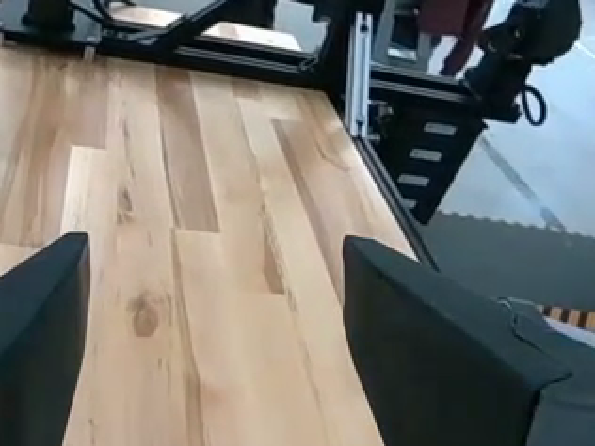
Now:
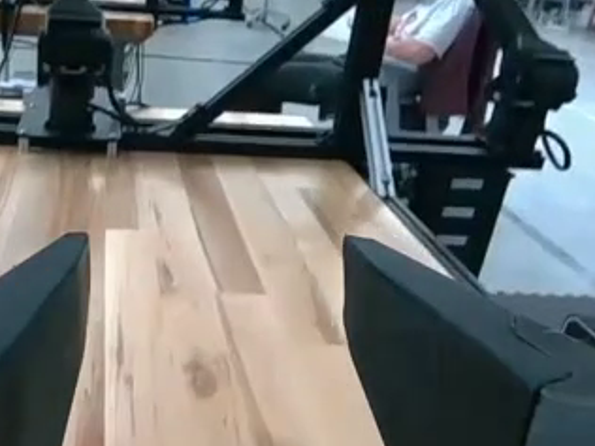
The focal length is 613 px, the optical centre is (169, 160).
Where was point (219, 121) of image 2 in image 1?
[205, 34]
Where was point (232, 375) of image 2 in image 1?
[173, 316]
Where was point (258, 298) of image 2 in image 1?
[212, 236]
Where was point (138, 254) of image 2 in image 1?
[101, 177]
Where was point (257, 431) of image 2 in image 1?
[188, 375]
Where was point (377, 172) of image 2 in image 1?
[353, 111]
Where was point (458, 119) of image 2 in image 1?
[451, 39]
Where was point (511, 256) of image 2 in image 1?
[472, 181]
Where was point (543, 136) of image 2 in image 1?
[523, 92]
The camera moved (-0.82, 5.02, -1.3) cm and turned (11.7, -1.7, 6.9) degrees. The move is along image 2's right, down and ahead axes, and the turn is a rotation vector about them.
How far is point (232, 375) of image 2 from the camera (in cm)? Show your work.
Match in image 1: (173, 316)
Lens distortion: small
Corrected for the turn = (173, 316) rotated by (-11.7, 1.7, -6.9) degrees = (220, 456)
Disparity in y = 456 - 375 = 81 px
Pixels from centre = 456 - 160 = 296 px
Depth = (focal length × move down - pixels from centre × move ahead) / disparity = (613 × 5.02 - 296 × (-1.3)) / 81 = (3077.26 - (-384.8)) / 81 = 3462.06 / 81 = 42.7 cm
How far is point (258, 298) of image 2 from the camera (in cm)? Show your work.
Match in image 1: (212, 236)
Lens distortion: small
Corrected for the turn = (212, 236) rotated by (-11.7, 1.7, -6.9) degrees = (250, 361)
Disparity in y = 361 - 298 = 63 px
Pixels from centre = 361 - 160 = 201 px
Depth = (focal length × move down - pixels from centre × move ahead) / disparity = (613 × 5.02 - 201 × (-1.3)) / 63 = (3077.26 - (-261.3)) / 63 = 3338.56 / 63 = 53.0 cm
